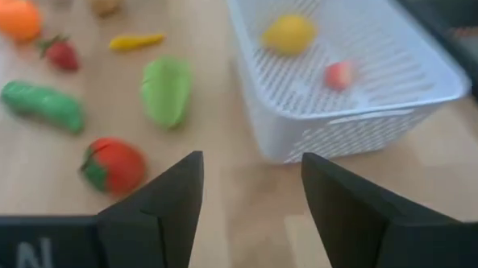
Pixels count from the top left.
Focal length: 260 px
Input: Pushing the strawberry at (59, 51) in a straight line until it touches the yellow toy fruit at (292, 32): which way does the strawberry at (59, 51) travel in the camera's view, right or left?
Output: right
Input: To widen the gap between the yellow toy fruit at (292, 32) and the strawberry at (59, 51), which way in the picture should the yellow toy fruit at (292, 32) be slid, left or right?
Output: right
